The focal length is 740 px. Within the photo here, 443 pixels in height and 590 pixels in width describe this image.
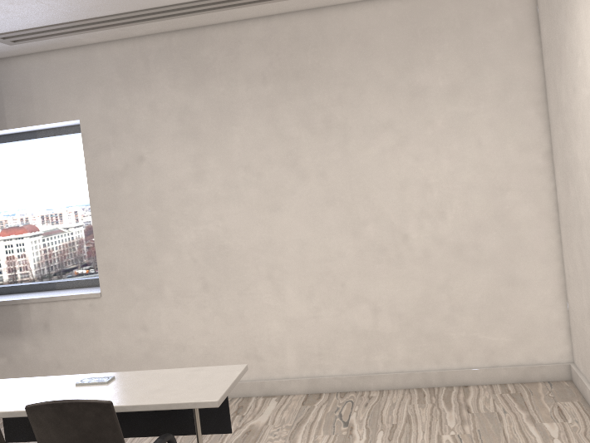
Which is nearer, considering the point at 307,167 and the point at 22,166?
the point at 307,167

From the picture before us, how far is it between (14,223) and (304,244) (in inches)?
107

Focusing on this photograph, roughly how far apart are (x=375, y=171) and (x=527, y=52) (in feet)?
4.50

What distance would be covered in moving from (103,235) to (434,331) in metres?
2.72

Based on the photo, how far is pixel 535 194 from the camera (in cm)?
540

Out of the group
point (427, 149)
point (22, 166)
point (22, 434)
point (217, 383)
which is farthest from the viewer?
point (22, 166)

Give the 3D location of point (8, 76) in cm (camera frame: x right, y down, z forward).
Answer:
(-237, -120, 597)

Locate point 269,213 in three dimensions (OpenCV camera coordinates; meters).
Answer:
(-0.20, -0.07, 5.72)

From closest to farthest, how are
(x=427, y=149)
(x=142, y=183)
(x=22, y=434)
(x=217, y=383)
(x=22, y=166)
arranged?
(x=217, y=383), (x=22, y=434), (x=427, y=149), (x=142, y=183), (x=22, y=166)

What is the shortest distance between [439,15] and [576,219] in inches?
69.8

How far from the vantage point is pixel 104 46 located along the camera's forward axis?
229 inches

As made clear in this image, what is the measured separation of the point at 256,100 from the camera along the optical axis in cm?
566

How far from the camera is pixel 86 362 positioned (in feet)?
19.9

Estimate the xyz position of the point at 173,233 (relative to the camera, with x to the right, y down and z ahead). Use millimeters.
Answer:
(-973, 99, 5857)

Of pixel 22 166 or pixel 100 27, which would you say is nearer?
pixel 100 27

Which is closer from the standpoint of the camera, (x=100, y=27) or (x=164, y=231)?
(x=100, y=27)

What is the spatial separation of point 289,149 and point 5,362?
9.95 ft

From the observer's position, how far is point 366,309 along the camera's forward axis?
223 inches

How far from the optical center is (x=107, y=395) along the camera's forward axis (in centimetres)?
344

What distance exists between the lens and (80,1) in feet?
14.8

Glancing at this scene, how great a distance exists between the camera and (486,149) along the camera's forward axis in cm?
543

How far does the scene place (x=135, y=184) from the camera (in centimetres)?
587

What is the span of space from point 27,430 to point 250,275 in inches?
88.6
